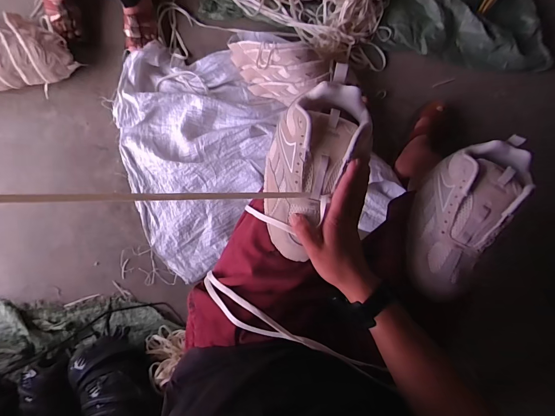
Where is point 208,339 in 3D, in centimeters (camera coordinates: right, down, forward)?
(-9.6, 18.4, 45.4)

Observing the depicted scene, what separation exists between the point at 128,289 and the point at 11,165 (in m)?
0.51

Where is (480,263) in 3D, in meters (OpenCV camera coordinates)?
(0.278, 0.077, 0.446)

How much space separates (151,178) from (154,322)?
41.2 centimetres

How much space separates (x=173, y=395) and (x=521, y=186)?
57.5cm

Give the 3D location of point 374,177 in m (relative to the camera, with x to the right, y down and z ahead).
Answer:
(0.273, -0.086, 0.911)

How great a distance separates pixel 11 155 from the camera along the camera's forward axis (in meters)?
0.97

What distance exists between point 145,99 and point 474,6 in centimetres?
105.6

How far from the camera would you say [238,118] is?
3.223 feet

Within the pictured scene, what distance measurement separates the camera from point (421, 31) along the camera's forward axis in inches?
39.40

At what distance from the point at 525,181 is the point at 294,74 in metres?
0.61

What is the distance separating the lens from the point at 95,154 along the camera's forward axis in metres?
0.98

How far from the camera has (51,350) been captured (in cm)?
87.1

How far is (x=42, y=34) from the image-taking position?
89.3 centimetres

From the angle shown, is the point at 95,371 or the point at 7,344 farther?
the point at 7,344

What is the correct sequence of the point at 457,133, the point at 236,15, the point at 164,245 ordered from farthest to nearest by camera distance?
the point at 236,15 → the point at 164,245 → the point at 457,133

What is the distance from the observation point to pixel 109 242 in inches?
36.99

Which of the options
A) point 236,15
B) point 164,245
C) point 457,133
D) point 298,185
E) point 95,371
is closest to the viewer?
point 298,185

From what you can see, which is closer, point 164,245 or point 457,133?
point 457,133

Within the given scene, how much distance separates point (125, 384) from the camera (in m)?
0.75

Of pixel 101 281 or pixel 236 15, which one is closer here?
pixel 101 281

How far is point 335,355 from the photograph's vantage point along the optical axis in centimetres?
44.3

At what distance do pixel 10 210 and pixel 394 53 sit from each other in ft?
4.22
